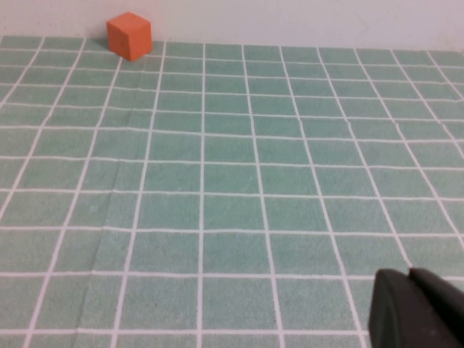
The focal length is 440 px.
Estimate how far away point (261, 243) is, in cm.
31.9
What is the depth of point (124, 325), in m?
0.260
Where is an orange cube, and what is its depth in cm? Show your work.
Location: (129, 30)
Endpoints: (108, 38), (151, 35)
Size in the image = sqrt((151 - 108)**2 + (38 - 35)**2) = 43 px
True size ~ 4.9 cm
Depth = focal length * true size / size in the image = 440 * 4.9 / 43 = 50.1 cm
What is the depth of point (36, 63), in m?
0.488
